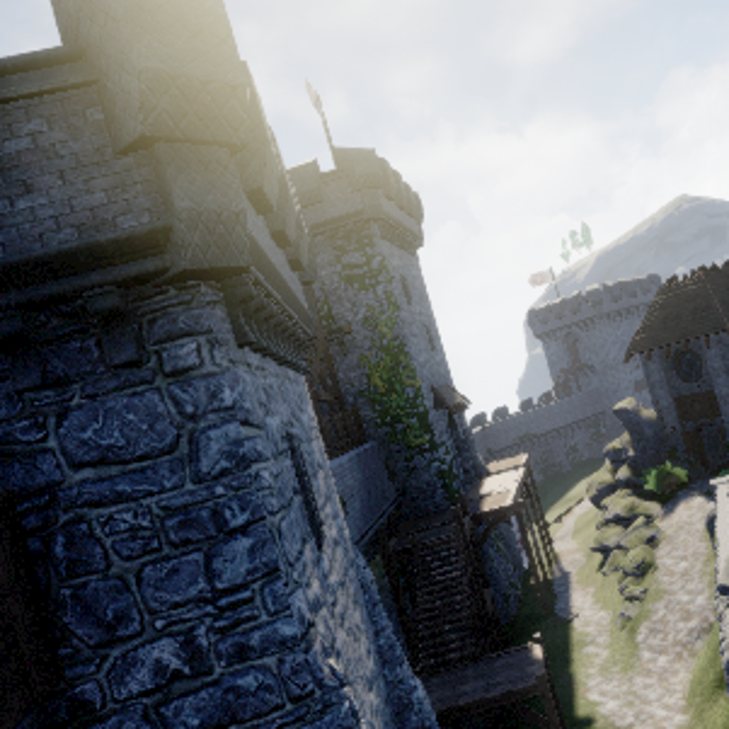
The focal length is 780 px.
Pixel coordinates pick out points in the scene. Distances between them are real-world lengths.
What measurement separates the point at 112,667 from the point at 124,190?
16.9 ft

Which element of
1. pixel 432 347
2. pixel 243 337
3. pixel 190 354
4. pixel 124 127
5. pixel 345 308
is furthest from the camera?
pixel 432 347

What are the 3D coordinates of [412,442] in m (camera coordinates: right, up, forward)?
(2.40, -3.62, 36.10)

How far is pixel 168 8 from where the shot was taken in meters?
8.73

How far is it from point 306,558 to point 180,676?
7.23 feet

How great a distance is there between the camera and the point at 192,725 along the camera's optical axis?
8945mm

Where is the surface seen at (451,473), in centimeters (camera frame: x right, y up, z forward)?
(435, -529, 3732)

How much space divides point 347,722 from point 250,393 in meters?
4.09

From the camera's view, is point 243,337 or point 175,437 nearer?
point 175,437

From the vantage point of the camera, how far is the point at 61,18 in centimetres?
912

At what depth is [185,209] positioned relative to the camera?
870 cm

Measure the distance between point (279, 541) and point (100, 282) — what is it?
3.47m

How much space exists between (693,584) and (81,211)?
27.0 metres

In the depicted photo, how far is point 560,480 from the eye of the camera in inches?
2824

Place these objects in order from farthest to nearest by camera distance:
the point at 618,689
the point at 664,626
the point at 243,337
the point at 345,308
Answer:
1. the point at 345,308
2. the point at 664,626
3. the point at 618,689
4. the point at 243,337

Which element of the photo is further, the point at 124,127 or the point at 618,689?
the point at 618,689

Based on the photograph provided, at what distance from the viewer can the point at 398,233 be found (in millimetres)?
40067

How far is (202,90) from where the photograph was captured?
29.0 ft

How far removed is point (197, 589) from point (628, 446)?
37.7m

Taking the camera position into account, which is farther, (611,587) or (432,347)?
(432,347)

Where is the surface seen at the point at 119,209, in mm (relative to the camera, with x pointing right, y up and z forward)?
(-2525, 1646, 8798)

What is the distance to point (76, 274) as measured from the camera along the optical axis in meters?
8.92

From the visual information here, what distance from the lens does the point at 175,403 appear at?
9.15 metres
